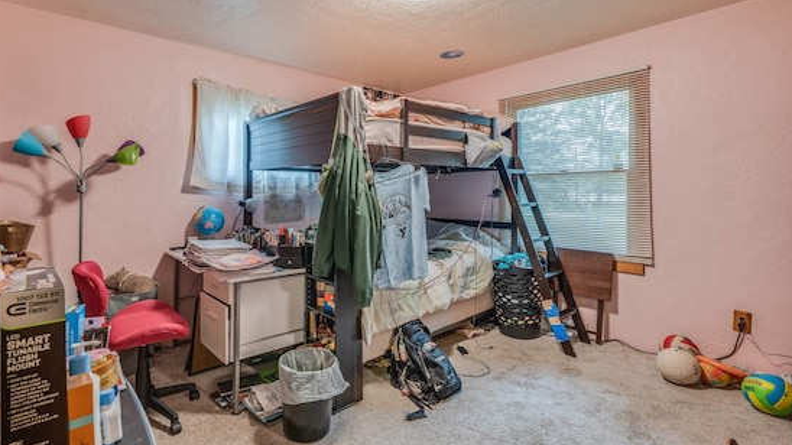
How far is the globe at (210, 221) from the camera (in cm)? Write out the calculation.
Opposite edges: (192, 221), (225, 221)
Real span ≈ 26.0 cm
Apparent span = 225 - 192 = 33 px
Focal length ≈ 390 px
Depth = focal length × real span / apparent span = 390 × 26.0 / 33 = 307.3 cm
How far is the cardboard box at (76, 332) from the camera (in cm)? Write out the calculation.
Opposite edges: (73, 306), (73, 354)
Real span ≈ 11.3 cm
Apparent span = 354 - 306 = 48 px
Depth = focal length × real span / apparent span = 390 × 11.3 / 48 = 91.8 cm
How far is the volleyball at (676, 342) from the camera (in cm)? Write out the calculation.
Opposite edges: (659, 345), (700, 352)
Real span ≈ 28.3 cm
Apparent span = √((700 - 659)² + (352 - 345)²) = 42 px
Depth = focal length × real span / apparent span = 390 × 28.3 / 42 = 262.8 cm
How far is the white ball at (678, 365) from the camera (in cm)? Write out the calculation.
Opposite edges: (657, 367), (700, 367)
Real span ≈ 26.4 cm
Apparent span = 700 - 657 = 43 px
Depth = focal length × real span / apparent span = 390 × 26.4 / 43 = 239.4 cm
